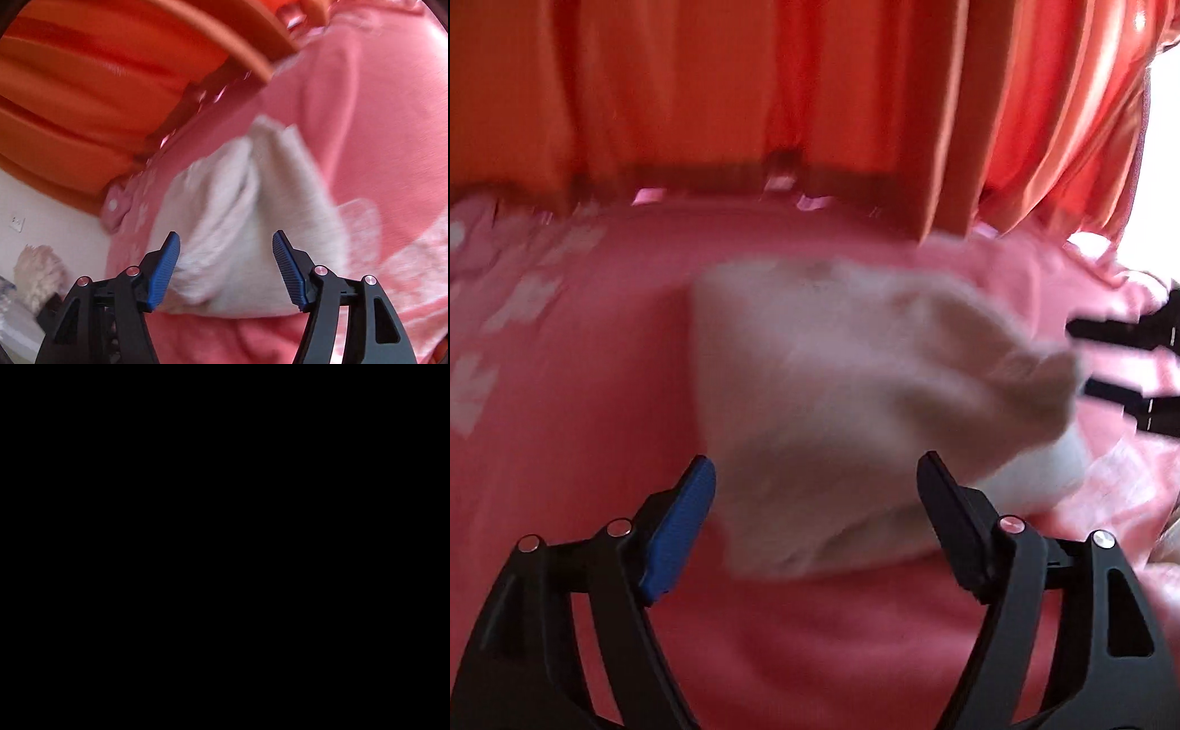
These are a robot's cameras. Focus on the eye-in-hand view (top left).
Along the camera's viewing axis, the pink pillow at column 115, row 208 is 0.681 m out.
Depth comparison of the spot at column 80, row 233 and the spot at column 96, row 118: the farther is the spot at column 80, row 233.
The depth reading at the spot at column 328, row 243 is 0.146 m.
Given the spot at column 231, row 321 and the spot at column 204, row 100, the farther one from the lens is the spot at column 204, row 100.
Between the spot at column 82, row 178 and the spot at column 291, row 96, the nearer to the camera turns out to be the spot at column 291, row 96.
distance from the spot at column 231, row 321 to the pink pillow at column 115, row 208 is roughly 0.689 m
